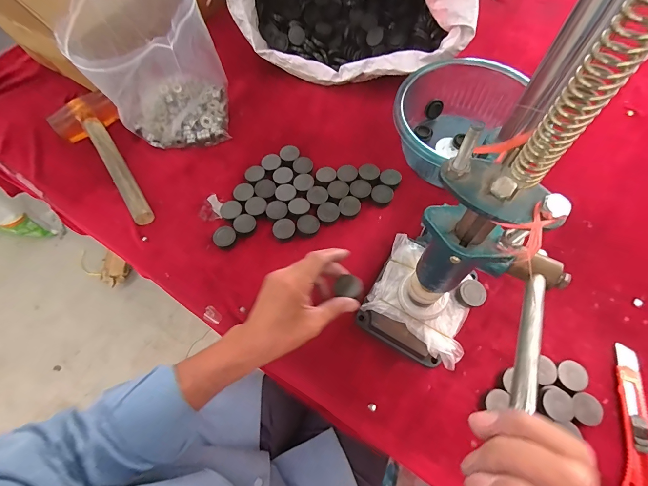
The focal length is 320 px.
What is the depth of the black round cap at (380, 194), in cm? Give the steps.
Edge pixels: (370, 194), (393, 194)
True size ≈ 3.6 cm
Apparent size = 393 - 370 = 23 px
Depth = focal length * true size / apparent size = 320 * 3.6 / 23 = 50.1 cm
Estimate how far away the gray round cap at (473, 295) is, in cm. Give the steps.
Edge pixels: (455, 294), (487, 294)
True size ≈ 3.9 cm
Apparent size = 487 - 455 = 32 px
Depth = focal length * true size / apparent size = 320 * 3.9 / 32 = 39.0 cm
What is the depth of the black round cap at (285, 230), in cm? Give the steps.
Edge pixels: (272, 229), (295, 229)
True size ≈ 3.5 cm
Apparent size = 295 - 272 = 23 px
Depth = focal length * true size / apparent size = 320 * 3.5 / 23 = 48.7 cm
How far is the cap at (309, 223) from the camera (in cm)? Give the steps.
Edge pixels: (296, 224), (320, 224)
True size ≈ 3.6 cm
Apparent size = 320 - 296 = 24 px
Depth = focal length * true size / apparent size = 320 * 3.6 / 24 = 48.0 cm
